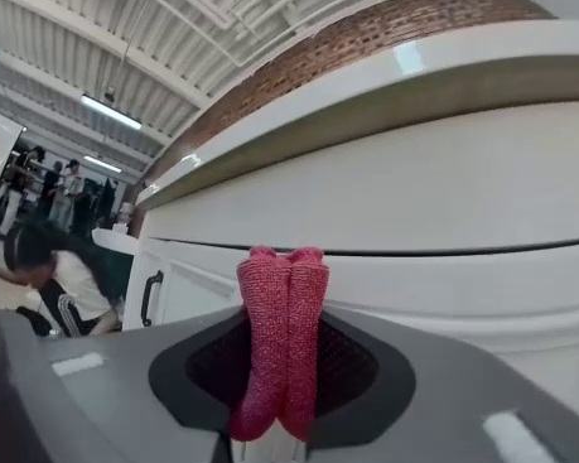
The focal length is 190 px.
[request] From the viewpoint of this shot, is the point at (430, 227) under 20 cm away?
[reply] Yes.
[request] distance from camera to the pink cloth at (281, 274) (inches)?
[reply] 3.5 in.
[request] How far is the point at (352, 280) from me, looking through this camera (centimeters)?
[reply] 11.9 cm.
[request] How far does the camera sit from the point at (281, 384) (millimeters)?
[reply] 82 mm.
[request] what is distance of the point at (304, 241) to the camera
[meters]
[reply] 0.152 m.
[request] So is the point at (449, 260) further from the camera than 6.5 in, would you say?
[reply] No.
